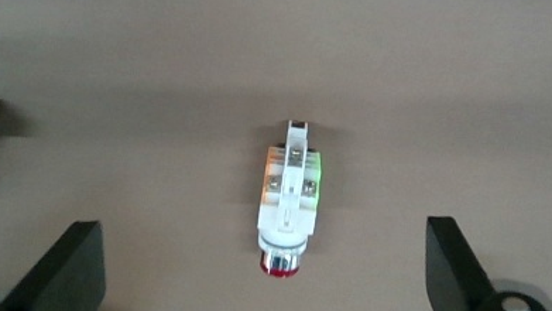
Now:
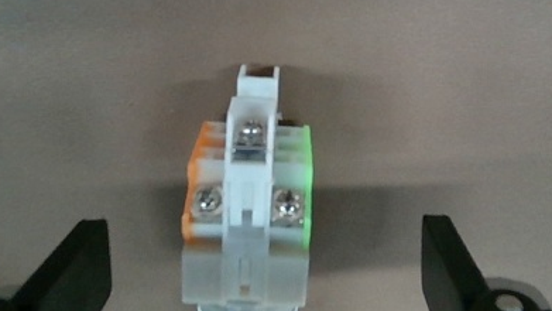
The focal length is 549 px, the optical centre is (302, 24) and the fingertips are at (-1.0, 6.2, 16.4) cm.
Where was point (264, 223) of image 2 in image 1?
[298, 194]
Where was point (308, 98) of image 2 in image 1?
[320, 139]
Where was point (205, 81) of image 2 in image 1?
[271, 126]
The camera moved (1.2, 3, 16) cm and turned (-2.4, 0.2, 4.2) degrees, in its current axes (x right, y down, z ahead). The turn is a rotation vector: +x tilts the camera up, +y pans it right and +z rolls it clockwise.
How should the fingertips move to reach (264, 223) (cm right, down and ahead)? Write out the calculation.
Match in image 1: (298, 194)
Lens distortion: small
Without the rotation = (298, 194) rotated by (2.4, -0.2, -4.2) degrees = (308, 169)
Shift in y = 169 - 223 = -54 px
Pixels from centre = 169 - 24 = 145 px
Depth = (focal length * move down - pixels from centre * move ahead) / shift = (549 * 3 - 145 * 16) / (-54) = (1647 - 2320) / (-54) = -673 / (-54) = 12.5 cm
Right of the camera = (x - centre x) * depth / focal length = (264 - 302) * 12.5 / 549 = -0.9 cm
Down from the camera = (y - centre y) * depth / focal length = (223 - 24) * 12.5 / 549 = 4.5 cm
Offset = (right, down, depth) - fingertips = (-0.9, 4.5, 12.5) - (-1.0, 6.2, 16.4) = (0.1, -1.7, -3.9) cm
Between the fingers? no
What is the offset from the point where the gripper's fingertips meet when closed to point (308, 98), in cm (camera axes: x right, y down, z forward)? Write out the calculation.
Match in image 1: (320, 139)
Lens distortion: small, but the point shifts too little to triangulate reliably
Estimated depth: about 15.2 cm
Right of the camera = (x - centre x) * depth / focal length = (308 - 302) * 15.2 / 549 = 0.2 cm
Down from the camera = (y - centre y) * depth / focal length = (98 - 24) * 15.2 / 549 = 2.0 cm
Offset = (right, down, depth) - fingertips = (0.2, 2.0, 15.2) - (-1.0, 6.2, 16.4) = (1.2, -4.2, -1.2) cm
Between the fingers? no
